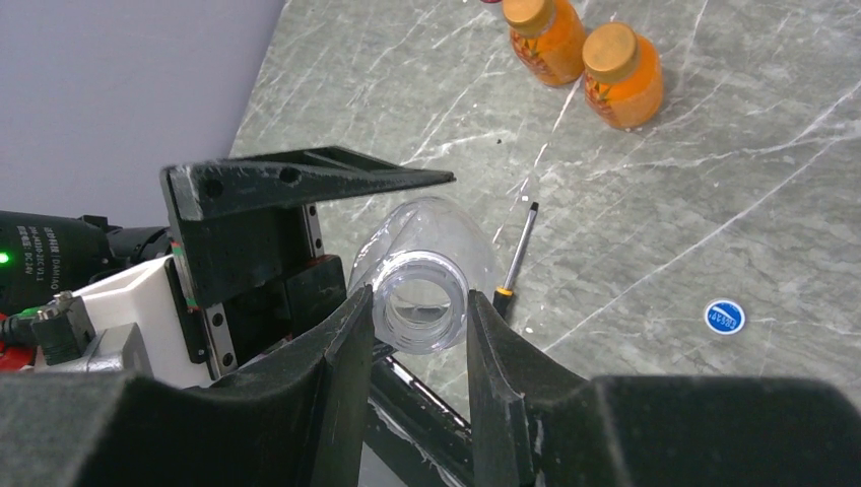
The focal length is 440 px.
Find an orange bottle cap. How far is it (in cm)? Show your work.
Position in the image: (611, 53)
Opposite edges: (583, 53), (638, 53)
Apparent size = 638 − 583 = 55 px
True size ≈ 3.9 cm
Distance from the camera = focal length × true size ÷ apparent size = 440 × 3.9 ÷ 55 = 31.2 cm
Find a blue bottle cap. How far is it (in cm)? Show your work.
Position in the image: (725, 314)
Opposite edges: (724, 299), (724, 334)
Apparent size = 334 − 299 = 35 px
True size ≈ 3.0 cm
Distance from the camera = focal length × true size ÷ apparent size = 440 × 3.0 ÷ 35 = 37.7 cm
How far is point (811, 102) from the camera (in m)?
0.359
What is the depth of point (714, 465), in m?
0.030
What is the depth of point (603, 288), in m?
0.437
